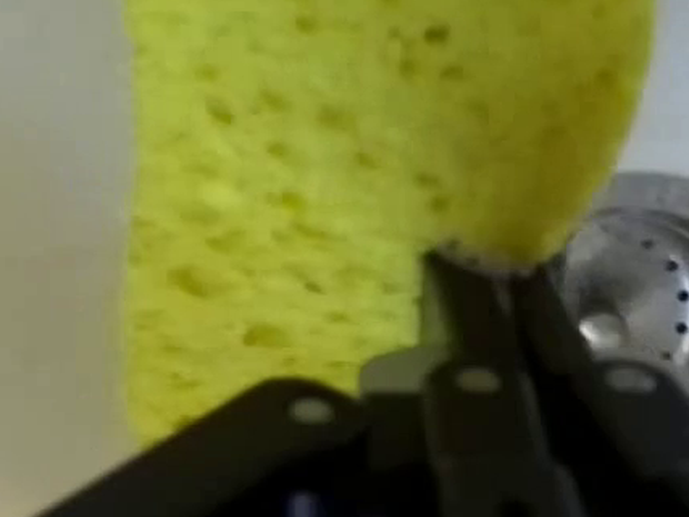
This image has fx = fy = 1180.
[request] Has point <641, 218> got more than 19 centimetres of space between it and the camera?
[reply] yes
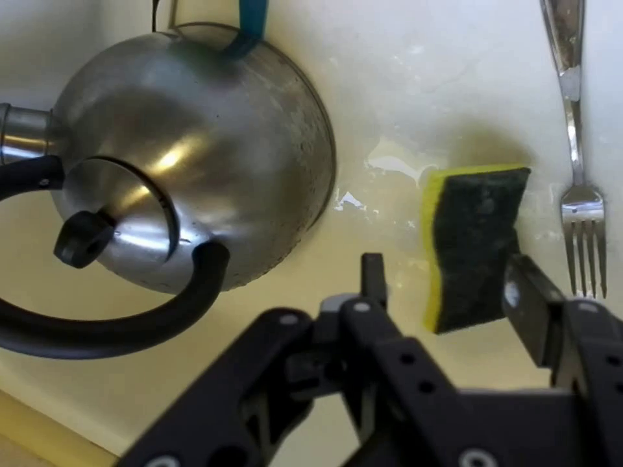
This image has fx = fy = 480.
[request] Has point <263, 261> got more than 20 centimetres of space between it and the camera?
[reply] yes
